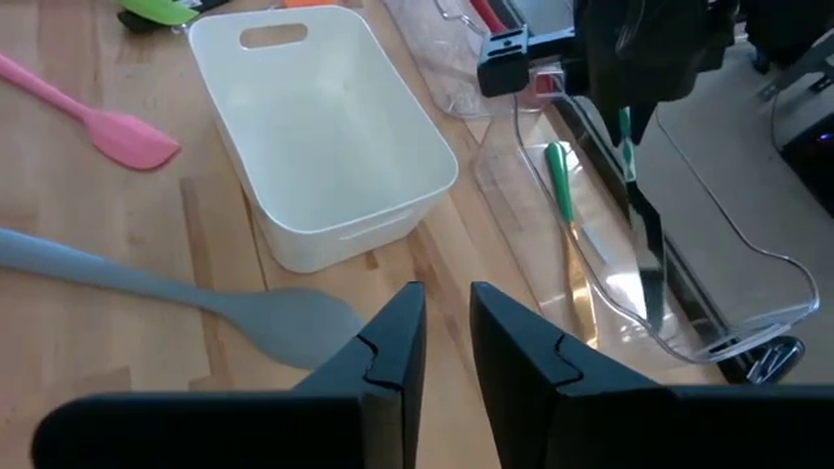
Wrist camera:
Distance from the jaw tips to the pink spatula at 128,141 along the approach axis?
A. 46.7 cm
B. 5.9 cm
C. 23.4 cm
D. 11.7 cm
C
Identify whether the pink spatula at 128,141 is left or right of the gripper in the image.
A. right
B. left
B
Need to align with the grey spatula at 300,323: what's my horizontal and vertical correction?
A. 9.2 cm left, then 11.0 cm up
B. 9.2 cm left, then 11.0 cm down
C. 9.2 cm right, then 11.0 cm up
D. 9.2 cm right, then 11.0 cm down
B
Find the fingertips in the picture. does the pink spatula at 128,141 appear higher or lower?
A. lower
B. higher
B
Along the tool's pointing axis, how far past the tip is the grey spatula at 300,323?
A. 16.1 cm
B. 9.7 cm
A
